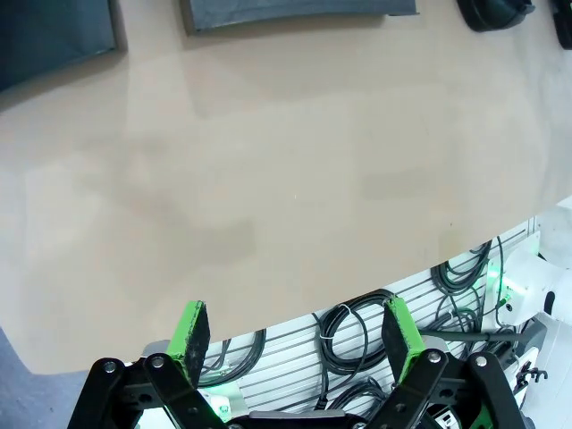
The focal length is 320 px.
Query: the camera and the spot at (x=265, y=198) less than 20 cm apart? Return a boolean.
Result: False
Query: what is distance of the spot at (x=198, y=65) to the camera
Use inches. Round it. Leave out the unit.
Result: 11
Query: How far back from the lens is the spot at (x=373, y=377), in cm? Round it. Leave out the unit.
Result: 62
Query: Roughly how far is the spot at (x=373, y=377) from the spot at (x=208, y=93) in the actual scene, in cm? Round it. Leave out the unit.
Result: 63
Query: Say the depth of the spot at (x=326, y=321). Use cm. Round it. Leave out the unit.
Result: 53
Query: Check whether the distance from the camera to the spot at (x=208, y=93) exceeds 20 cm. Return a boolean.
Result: True
